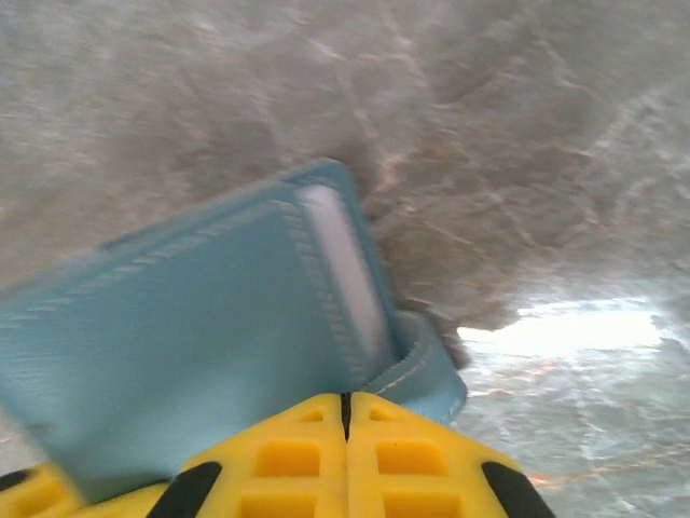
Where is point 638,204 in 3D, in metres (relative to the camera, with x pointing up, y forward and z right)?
(0.010, 0.082, 0.057)

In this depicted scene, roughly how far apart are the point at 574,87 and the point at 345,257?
0.184 feet

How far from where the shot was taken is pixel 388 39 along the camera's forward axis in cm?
8.5

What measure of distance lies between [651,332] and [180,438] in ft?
0.348

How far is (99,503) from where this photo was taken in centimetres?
9.1

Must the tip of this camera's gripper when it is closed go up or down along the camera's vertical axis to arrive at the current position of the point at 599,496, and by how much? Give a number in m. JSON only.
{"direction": "down", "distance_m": 0.030}

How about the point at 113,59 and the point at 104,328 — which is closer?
the point at 104,328

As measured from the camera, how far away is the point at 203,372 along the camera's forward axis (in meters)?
0.090

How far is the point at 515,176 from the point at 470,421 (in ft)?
0.226

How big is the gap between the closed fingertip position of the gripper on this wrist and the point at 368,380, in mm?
9

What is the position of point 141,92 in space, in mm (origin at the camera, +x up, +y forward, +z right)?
(42, 108, -54)

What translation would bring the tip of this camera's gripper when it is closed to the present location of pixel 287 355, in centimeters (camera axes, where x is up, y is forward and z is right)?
(1.3, 0.0, -1.4)

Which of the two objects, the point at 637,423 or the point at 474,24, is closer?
the point at 474,24

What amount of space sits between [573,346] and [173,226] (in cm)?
9.3

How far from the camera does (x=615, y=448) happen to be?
0.105 metres

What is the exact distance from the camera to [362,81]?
9.0 centimetres

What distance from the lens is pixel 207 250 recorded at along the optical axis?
3.35 inches

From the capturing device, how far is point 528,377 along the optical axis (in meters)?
0.105

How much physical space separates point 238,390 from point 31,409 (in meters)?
0.040

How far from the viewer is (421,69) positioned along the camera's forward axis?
0.085 metres

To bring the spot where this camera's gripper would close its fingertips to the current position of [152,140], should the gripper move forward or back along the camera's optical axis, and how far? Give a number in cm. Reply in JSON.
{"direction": "forward", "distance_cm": 2.0}

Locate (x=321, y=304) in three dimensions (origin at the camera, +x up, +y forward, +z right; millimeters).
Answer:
(-11, 93, -6)

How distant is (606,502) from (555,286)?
0.066 metres

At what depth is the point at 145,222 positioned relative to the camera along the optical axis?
12.5cm
